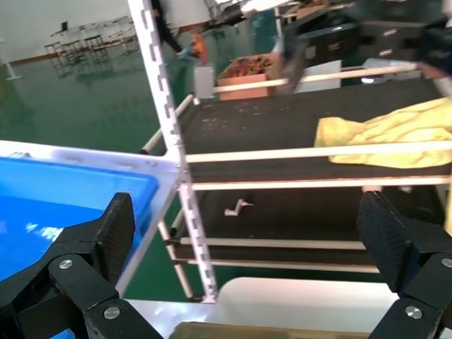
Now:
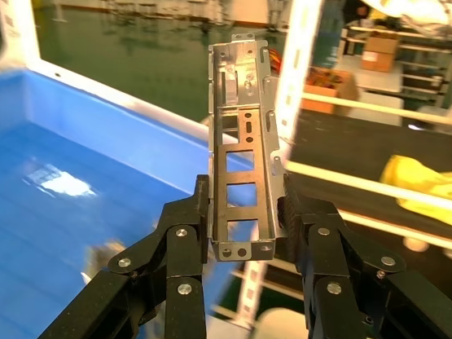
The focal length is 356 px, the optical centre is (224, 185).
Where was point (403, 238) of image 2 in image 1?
[362, 186]
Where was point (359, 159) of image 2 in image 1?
[293, 130]
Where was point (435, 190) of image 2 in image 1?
[355, 139]
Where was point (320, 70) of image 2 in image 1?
[252, 58]
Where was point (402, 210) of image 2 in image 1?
[333, 165]
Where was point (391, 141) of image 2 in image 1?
[323, 105]
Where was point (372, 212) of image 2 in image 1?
[308, 174]
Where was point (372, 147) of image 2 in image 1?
[306, 116]
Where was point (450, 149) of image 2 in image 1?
[375, 96]
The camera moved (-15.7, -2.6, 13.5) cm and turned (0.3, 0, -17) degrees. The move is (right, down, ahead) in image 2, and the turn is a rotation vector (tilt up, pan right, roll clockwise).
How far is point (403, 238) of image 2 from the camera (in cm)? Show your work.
In image 1: (362, 186)
Lens distortion: small
With the camera's turn undone = (362, 186) rotated by (-0.3, 0, 17) degrees = (355, 228)
Shift in x = 355 - 403 = -48 px
Pixels from centre = 355 - 224 = 131 px
Depth = (focal length * move right - pixels from centre * move ahead) / shift = (356 * (-15.7) - 131 * 13.5) / (-48) = (-5589.2 - 1768.5) / (-48) = -7357.7 / (-48) = 153.3 cm
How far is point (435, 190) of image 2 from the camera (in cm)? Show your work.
In image 1: (355, 139)
Lens distortion: small
With the camera's turn undone = (355, 139) rotated by (-0.3, 0, 17) degrees = (362, 181)
Shift in x = 362 - 435 = -73 px
Pixels from centre = 362 - 224 = 138 px
Depth = (focal length * move right - pixels from centre * move ahead) / shift = (356 * (-15.7) - 138 * 13.5) / (-73) = (-5589.2 - 1863) / (-73) = -7452.2 / (-73) = 102.1 cm
